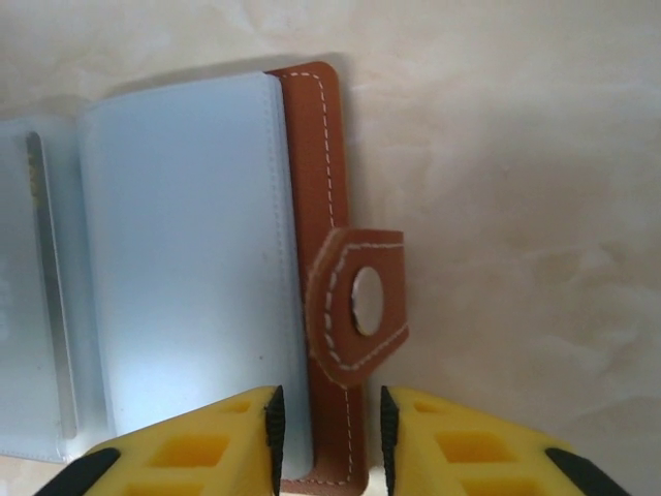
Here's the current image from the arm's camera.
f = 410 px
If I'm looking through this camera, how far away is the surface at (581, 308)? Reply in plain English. Roughly 86 millimeters.
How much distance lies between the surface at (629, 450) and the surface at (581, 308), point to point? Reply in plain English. Best guess: 31 millimeters.
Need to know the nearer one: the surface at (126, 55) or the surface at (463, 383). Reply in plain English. It looks like the surface at (463, 383) is nearer.
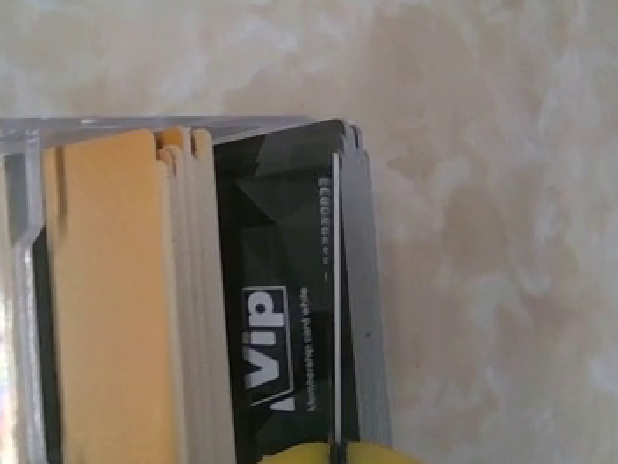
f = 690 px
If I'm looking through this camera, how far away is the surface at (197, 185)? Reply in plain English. Roughly 152 millimeters.
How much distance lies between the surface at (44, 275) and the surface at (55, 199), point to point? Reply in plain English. Best guess: 18 millimeters.
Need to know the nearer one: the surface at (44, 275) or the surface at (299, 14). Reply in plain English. It looks like the surface at (44, 275) is nearer.
